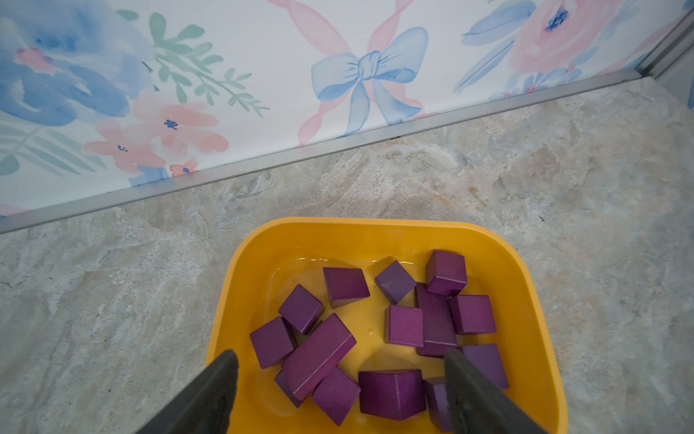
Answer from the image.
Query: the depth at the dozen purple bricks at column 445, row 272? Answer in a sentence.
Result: The dozen purple bricks at column 445, row 272 have a depth from the camera of 9 in.
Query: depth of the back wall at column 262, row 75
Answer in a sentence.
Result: The range from the camera to the back wall at column 262, row 75 is 10 in.
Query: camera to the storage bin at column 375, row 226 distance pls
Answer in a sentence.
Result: The distance between the camera and the storage bin at column 375, row 226 comes out to 8 in.
